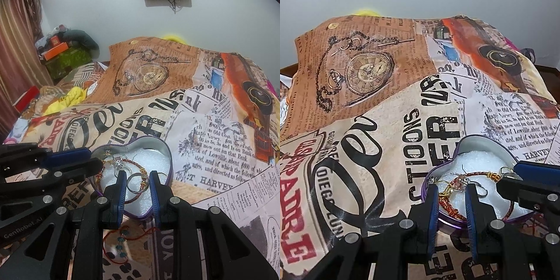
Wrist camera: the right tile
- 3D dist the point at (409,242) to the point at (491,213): 0.045 m.
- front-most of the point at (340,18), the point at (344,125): The point at (344,125).
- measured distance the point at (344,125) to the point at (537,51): 1.943 m.
